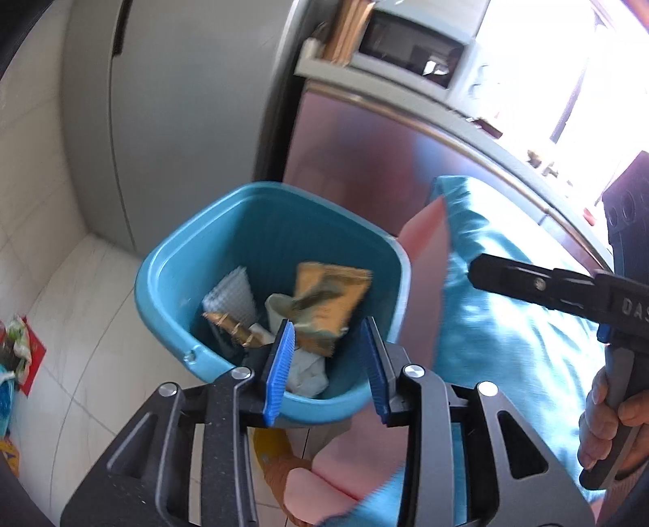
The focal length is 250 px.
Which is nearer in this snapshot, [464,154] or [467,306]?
[467,306]

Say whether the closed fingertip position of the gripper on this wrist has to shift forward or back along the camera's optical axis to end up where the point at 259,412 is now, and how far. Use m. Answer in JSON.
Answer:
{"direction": "back", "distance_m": 0.068}

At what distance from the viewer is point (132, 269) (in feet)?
2.639

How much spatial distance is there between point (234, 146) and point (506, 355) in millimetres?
551

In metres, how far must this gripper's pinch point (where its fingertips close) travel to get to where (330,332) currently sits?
0.125

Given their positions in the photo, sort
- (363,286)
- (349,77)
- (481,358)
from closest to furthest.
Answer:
(481,358) → (363,286) → (349,77)

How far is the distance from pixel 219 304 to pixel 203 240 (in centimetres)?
8.2

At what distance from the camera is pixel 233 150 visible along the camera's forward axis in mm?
469

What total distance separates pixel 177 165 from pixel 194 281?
1.506ft

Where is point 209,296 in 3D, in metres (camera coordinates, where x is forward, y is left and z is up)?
(0.249, 0.129, -0.037)

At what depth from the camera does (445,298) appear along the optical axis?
0.172 m

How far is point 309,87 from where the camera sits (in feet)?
1.438

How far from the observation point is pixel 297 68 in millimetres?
401

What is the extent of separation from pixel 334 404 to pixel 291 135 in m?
0.567

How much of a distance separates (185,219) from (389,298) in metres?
0.640

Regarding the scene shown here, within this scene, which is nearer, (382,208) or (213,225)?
(213,225)

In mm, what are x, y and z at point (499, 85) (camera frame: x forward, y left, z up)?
(601, -663, 682)

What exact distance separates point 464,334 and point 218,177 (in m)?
0.569

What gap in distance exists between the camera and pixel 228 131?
1.441 ft

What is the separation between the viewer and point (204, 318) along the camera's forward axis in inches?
9.79

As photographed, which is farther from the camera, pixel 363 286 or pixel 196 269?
pixel 363 286

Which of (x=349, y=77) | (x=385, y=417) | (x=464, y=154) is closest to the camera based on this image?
(x=385, y=417)

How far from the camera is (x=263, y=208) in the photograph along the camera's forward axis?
25.7cm

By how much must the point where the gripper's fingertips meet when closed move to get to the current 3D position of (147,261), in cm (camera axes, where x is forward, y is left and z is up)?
(1.4, 12.8, 3.5)

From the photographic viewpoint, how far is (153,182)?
21.70 inches

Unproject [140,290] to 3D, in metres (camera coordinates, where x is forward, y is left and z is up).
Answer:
(0.126, 0.119, -0.018)

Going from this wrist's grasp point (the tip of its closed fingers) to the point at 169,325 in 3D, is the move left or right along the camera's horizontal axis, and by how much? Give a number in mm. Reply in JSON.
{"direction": "left", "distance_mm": 91}
